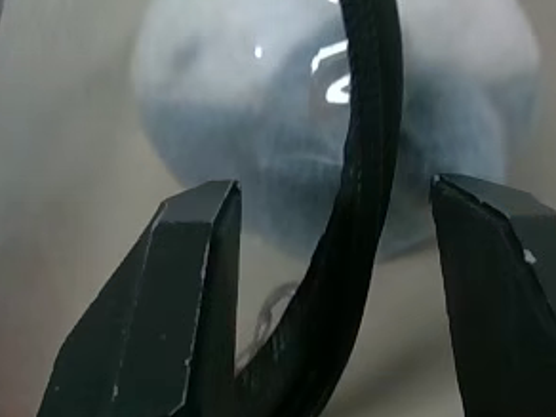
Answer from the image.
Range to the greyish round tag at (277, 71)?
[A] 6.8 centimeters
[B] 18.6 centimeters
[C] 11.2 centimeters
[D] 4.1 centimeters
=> [C] 11.2 centimeters
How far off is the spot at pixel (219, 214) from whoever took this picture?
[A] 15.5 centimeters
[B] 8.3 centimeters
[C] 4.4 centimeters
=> [B] 8.3 centimeters
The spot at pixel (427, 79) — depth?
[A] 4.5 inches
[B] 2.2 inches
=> [A] 4.5 inches
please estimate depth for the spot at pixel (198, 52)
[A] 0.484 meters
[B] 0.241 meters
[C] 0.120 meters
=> [C] 0.120 meters
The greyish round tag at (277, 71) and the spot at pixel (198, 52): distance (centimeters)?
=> 1.6 centimeters.
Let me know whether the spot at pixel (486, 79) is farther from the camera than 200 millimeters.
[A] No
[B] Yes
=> [A] No
